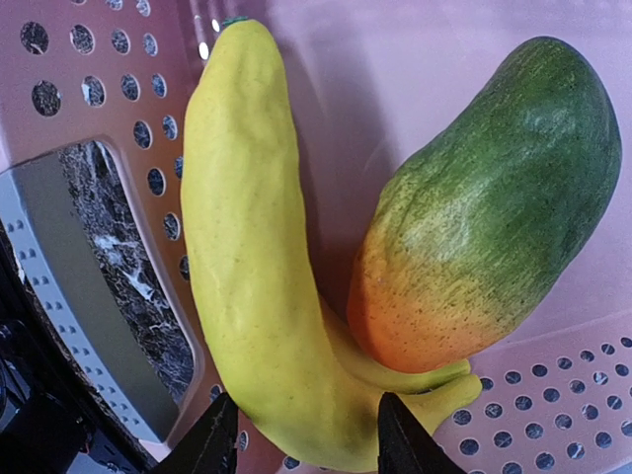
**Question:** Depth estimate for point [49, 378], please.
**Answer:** Estimated at 213 millimeters.

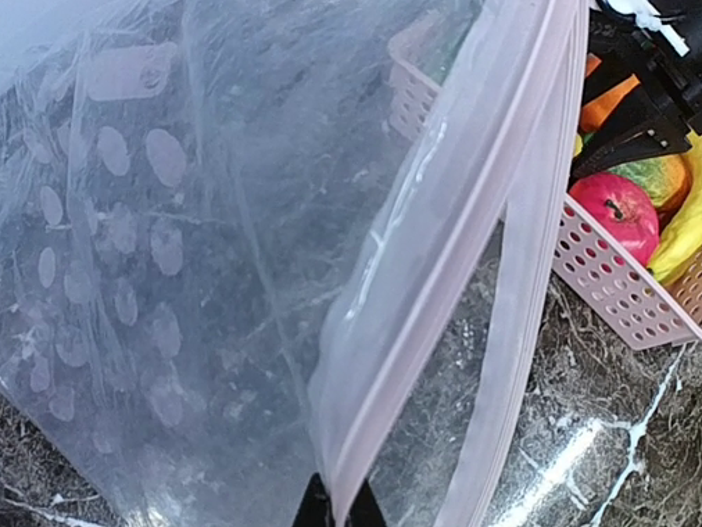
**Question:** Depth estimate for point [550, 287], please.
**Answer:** Estimated at 333 millimeters.

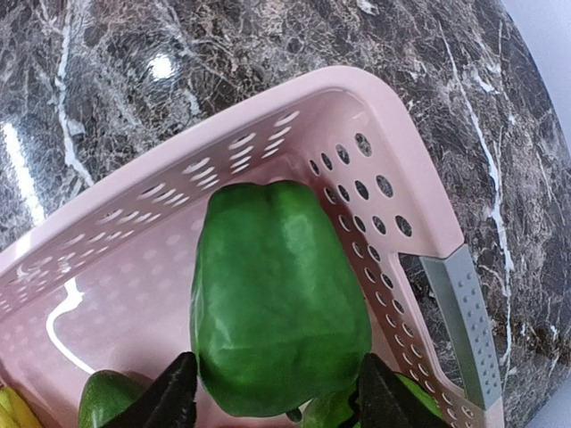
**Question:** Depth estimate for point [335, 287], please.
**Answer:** Estimated at 96 millimeters.

